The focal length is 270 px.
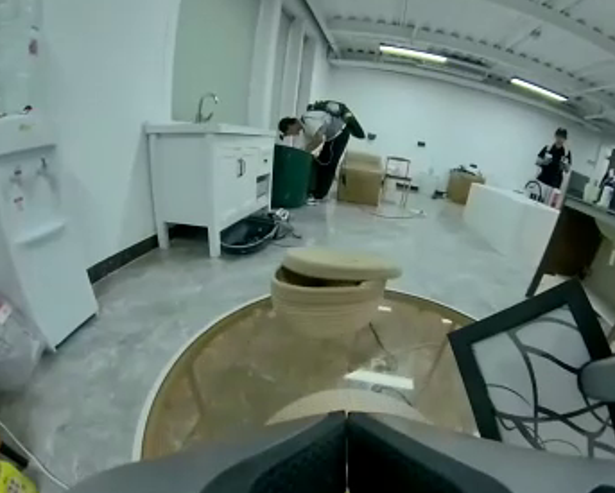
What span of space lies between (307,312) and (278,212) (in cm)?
181.4

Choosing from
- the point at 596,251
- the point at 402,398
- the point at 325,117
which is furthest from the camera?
the point at 325,117

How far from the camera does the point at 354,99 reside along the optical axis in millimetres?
5320

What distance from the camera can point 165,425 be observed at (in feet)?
0.927

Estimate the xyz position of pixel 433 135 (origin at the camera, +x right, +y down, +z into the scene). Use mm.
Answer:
(2518, -2366, 5121)

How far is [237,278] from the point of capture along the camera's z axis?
1.514 meters

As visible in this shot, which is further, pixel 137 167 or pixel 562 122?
pixel 562 122

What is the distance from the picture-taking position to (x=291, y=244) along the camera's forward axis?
6.761 ft

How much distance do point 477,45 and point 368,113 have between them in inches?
96.25

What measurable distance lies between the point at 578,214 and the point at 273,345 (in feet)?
6.807

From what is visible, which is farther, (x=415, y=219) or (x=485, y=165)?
(x=485, y=165)

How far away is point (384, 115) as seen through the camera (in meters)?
5.266

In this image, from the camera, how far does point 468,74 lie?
4394 millimetres

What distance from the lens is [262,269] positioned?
5.380ft

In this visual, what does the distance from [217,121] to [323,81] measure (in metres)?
3.424

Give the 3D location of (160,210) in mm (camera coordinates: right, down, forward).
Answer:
(-972, -251, 1732)

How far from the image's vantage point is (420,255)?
213.1cm

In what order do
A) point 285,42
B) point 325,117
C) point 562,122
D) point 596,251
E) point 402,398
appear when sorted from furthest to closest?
point 562,122, point 285,42, point 325,117, point 596,251, point 402,398

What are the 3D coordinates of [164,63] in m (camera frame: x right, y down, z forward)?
(-0.936, -1.183, 1.532)

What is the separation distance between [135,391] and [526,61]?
6185mm

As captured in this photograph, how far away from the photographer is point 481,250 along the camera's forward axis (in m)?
2.481

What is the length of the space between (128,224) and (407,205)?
3.763 meters
